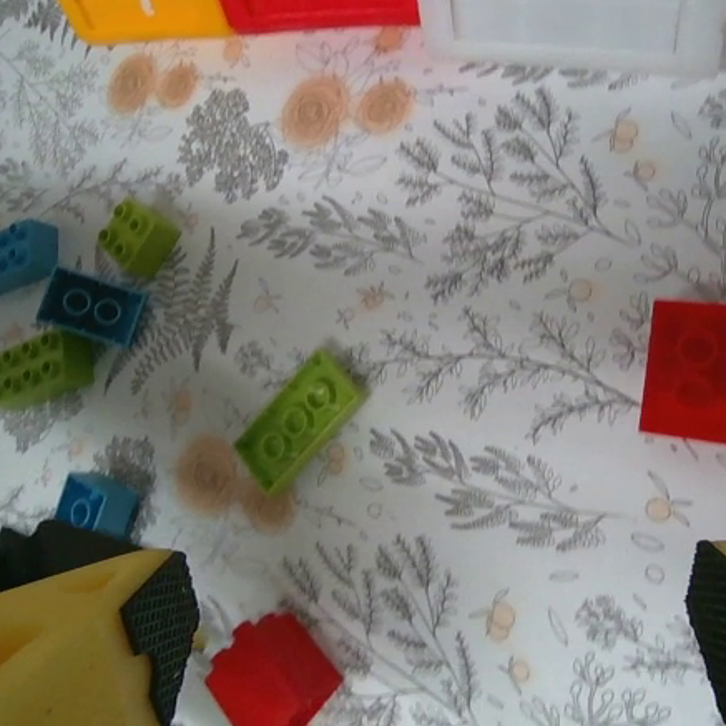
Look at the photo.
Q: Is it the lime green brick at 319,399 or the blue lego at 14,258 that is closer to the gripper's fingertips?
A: lime green brick
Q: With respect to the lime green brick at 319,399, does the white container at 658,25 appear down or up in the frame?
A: up
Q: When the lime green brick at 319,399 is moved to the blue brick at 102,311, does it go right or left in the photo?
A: left
